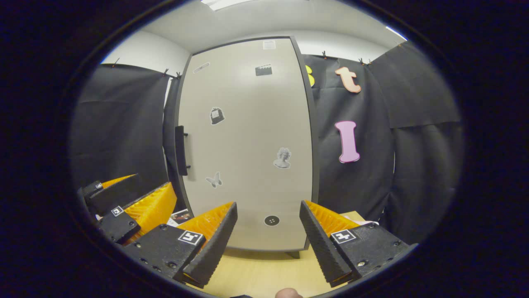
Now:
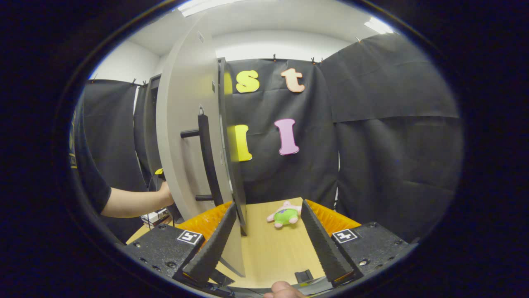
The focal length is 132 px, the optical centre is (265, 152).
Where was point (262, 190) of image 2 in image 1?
hidden
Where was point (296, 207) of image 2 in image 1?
hidden
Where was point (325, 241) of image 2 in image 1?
on the gripper
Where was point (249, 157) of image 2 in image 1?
hidden
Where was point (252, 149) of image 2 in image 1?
hidden
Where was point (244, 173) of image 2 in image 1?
hidden
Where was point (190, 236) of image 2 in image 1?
on the gripper
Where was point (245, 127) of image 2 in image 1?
hidden
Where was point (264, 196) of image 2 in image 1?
hidden
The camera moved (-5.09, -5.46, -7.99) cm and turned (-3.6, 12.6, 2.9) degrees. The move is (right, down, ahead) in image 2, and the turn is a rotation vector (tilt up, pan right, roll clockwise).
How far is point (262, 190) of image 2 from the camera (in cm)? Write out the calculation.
Same point in image 1: hidden, so can't triangulate
Depth by eye ≈ 102.3 cm
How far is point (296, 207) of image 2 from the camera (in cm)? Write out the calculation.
Same point in image 1: hidden, so can't triangulate
Depth by eye ≈ 62.4 cm
